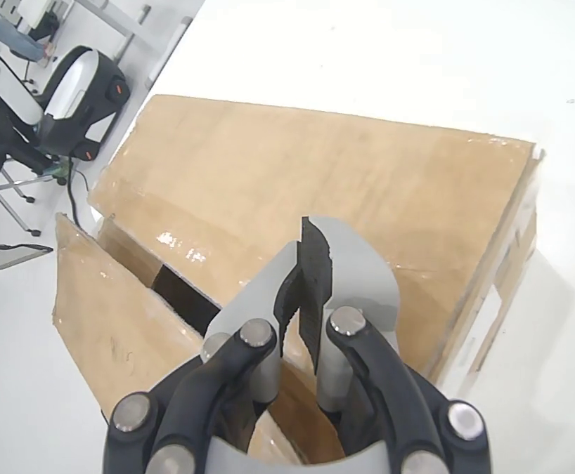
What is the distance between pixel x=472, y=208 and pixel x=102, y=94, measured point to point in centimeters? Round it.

Pixel x=102, y=94 lies at a distance from pixel x=472, y=208 of about 238 cm.

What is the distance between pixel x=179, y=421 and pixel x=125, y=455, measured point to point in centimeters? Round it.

Pixel x=125, y=455 lies at a distance from pixel x=179, y=421 of about 1 cm.

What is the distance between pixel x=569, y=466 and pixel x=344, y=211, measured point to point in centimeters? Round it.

Pixel x=344, y=211 lies at a distance from pixel x=569, y=466 of about 23 cm.

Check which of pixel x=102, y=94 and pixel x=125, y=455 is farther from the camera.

Of pixel x=102, y=94 and pixel x=125, y=455, the one sitting further away is pixel x=102, y=94.

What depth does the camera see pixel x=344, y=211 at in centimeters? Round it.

Pixel x=344, y=211 sits 16 cm from the camera.

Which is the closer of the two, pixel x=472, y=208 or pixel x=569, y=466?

Checking pixel x=472, y=208 against pixel x=569, y=466, the one with less depth is pixel x=472, y=208.

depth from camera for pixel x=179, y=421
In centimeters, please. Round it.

Pixel x=179, y=421 lies at roughly 6 cm from the camera.

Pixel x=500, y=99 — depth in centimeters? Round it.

The depth of pixel x=500, y=99 is 28 cm.

